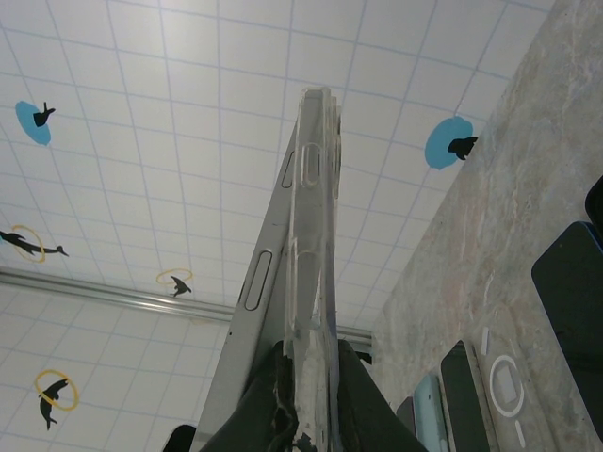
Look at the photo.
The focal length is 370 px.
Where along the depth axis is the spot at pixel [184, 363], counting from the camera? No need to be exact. Looks like 85 centimeters.
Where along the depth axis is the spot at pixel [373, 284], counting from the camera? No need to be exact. Looks like 80 centimeters.
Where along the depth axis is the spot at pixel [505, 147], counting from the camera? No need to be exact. Looks like 43 centimeters.
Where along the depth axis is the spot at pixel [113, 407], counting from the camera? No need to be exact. Looks like 76 centimeters.
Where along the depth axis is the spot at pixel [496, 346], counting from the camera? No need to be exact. Looks like 38 centimeters.
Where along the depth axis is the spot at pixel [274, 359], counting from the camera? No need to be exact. Looks like 8 centimeters.
